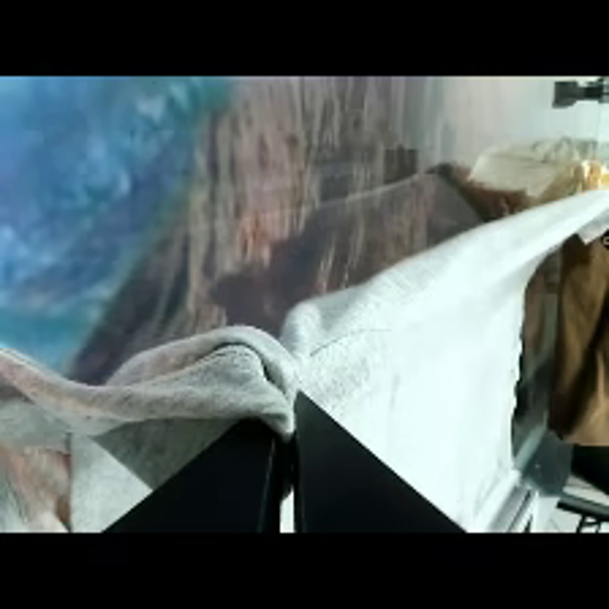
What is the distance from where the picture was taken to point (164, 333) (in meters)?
0.28

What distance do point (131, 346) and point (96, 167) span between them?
0.240ft

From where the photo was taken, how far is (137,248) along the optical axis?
265 mm

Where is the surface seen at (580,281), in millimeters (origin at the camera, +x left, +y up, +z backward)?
(-385, 43, -846)

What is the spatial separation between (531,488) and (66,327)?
0.85m

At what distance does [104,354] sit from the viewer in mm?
257

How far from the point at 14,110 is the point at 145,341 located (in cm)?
10.4

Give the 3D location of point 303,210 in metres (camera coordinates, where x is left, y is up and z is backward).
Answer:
(-0.011, 0.057, -0.361)

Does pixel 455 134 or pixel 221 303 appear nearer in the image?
pixel 221 303

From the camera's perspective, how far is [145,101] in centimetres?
25.4

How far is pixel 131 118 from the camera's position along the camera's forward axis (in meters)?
0.25

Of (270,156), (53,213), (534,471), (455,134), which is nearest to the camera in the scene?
(53,213)

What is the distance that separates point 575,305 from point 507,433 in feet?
0.75

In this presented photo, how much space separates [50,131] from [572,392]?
863 mm

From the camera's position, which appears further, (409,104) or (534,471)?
(534,471)

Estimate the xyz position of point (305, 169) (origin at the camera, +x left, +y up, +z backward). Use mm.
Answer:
(-12, 80, -358)

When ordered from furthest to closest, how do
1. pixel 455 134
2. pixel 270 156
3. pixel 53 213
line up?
pixel 455 134 → pixel 270 156 → pixel 53 213

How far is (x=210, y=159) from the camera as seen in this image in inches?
11.53

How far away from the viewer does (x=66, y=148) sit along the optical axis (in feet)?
0.75

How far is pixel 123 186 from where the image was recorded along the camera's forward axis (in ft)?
0.83

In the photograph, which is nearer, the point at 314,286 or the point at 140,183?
the point at 140,183

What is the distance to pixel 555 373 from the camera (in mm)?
918

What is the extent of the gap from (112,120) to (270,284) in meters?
0.13
